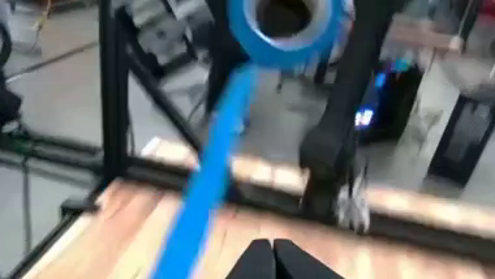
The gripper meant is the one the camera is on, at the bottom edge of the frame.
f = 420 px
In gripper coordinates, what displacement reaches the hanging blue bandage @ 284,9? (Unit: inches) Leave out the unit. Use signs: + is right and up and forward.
(0.6, 2.6, 4.6)
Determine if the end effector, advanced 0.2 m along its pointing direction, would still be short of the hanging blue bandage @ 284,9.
no
